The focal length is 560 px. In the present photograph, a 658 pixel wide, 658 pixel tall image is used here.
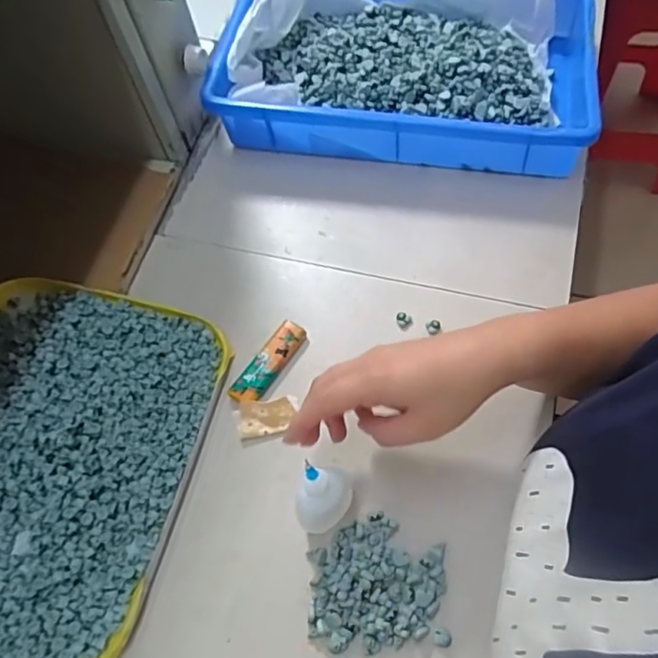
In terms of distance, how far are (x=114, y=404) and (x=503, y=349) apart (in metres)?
0.29

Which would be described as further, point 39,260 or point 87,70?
point 39,260

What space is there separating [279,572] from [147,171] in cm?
39.9

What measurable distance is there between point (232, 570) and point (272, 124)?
396 millimetres

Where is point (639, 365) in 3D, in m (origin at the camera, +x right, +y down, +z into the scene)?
(0.187, 0.022, 0.311)

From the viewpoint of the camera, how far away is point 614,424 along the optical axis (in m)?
0.29

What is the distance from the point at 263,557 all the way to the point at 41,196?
409 millimetres

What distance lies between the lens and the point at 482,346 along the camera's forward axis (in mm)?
335

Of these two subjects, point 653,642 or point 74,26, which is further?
point 74,26

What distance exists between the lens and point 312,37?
2.107 ft

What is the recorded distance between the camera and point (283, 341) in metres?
0.47

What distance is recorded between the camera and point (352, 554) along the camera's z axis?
1.247ft

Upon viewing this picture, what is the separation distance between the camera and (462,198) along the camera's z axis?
561 millimetres

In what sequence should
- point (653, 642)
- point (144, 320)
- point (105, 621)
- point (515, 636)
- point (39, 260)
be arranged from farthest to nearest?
point (39, 260), point (144, 320), point (105, 621), point (515, 636), point (653, 642)

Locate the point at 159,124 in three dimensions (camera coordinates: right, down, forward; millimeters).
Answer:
(-150, -184, 562)

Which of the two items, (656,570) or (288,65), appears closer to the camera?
(656,570)

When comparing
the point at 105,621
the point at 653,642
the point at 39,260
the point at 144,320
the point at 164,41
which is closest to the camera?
the point at 653,642

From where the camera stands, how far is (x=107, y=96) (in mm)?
541

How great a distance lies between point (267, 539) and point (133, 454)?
0.12m

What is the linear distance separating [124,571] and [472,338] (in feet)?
0.92

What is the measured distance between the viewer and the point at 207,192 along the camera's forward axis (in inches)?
23.00

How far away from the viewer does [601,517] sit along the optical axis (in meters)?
0.27

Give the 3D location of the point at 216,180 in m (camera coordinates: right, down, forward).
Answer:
(-0.106, -0.144, 0.593)
